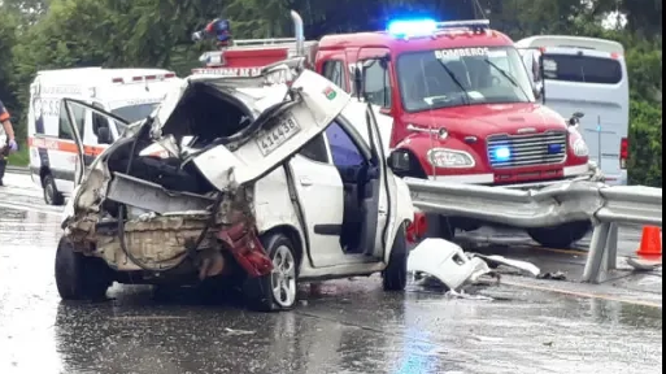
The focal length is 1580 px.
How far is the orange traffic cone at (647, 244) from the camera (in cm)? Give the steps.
Edge pixels: (649, 225), (649, 259)
Actual size ≈ 33.4 cm
Size in pixels = 259 - 225 = 34 px
Distance = focal length * actual size / size in pixels = 1580 * 33.4 / 34 = 1552.1 cm
